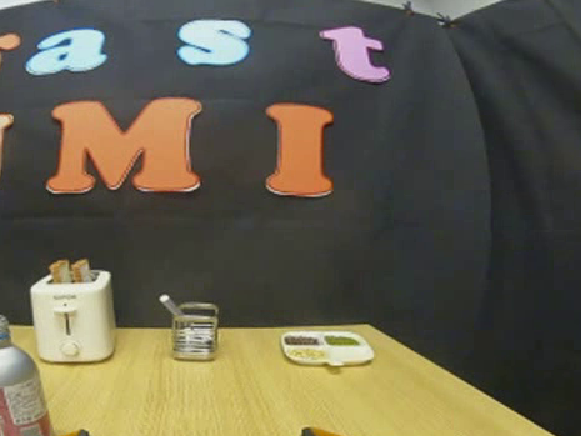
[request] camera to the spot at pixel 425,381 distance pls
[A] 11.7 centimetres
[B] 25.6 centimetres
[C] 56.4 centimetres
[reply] C
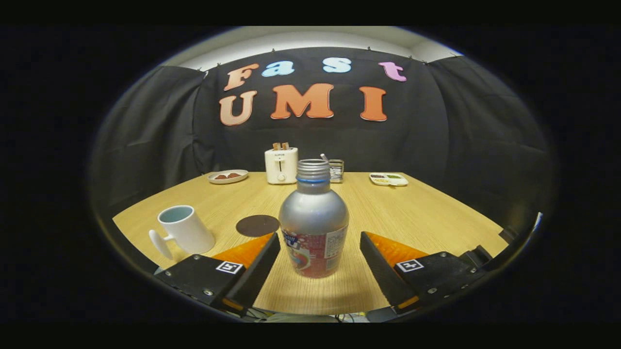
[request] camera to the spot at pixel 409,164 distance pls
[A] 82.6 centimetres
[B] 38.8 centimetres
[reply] A
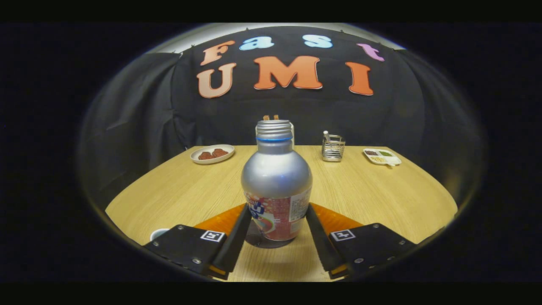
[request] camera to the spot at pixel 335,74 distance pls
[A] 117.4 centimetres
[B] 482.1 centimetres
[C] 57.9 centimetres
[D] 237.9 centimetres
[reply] C
